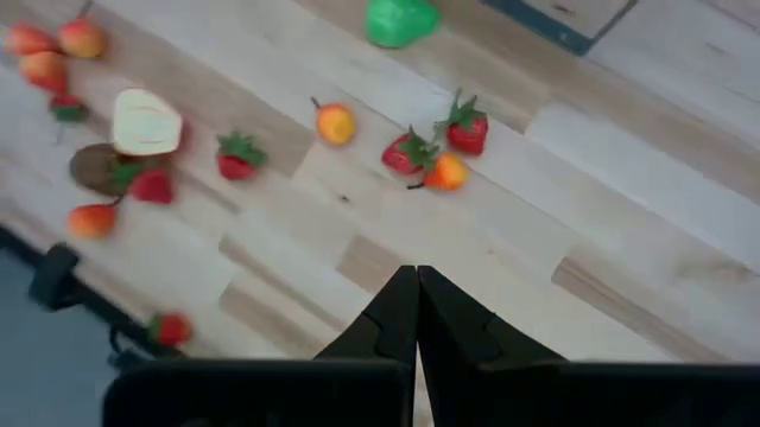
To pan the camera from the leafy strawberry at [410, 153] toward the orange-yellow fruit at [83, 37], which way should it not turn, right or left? right
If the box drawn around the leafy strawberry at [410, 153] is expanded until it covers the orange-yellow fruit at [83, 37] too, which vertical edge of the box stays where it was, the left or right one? right
